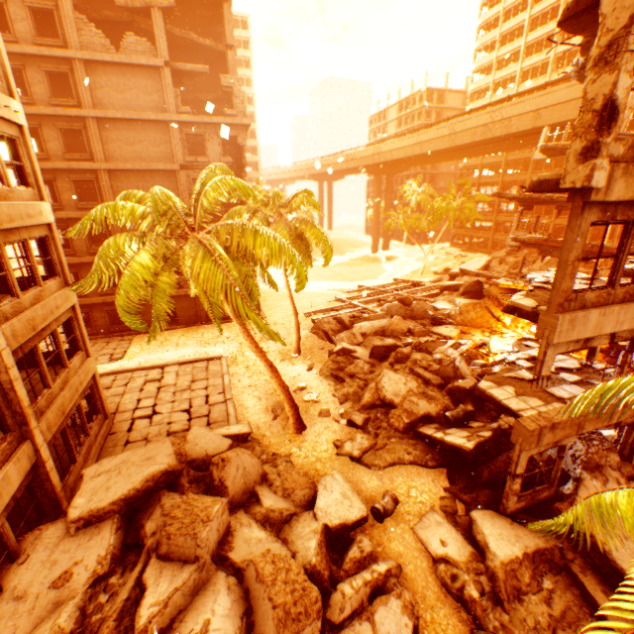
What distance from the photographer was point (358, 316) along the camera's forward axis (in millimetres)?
25703

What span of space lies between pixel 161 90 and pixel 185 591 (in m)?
27.1

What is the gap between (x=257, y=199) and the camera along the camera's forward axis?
19.4 m

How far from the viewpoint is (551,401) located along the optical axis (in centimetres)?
905

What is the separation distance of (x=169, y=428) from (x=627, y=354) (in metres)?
16.3

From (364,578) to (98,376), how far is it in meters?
12.6

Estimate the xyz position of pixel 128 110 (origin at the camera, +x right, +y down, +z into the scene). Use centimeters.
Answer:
(-1273, -1394, 2139)

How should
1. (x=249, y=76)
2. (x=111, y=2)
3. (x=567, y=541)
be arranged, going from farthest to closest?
1. (x=249, y=76)
2. (x=111, y=2)
3. (x=567, y=541)

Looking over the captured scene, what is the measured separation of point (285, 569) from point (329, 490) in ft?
10.5

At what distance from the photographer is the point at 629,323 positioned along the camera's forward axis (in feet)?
25.4

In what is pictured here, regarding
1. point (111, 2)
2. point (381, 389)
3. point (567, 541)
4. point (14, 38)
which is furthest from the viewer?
point (111, 2)

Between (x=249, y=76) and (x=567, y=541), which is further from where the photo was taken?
(x=249, y=76)

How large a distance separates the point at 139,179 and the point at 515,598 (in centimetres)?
2861

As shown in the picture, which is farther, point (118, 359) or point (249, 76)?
point (249, 76)

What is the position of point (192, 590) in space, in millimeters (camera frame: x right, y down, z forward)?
(-2577, 5677, 6570)

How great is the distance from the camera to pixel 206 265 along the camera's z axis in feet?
32.9

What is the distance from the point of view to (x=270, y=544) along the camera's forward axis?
8.23 meters

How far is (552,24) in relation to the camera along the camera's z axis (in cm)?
4134

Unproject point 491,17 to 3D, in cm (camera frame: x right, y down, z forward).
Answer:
(2729, -4676, 4947)

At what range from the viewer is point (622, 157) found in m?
6.11

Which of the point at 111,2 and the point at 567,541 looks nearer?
the point at 567,541

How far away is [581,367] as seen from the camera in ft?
35.9

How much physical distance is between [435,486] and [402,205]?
74.5 meters
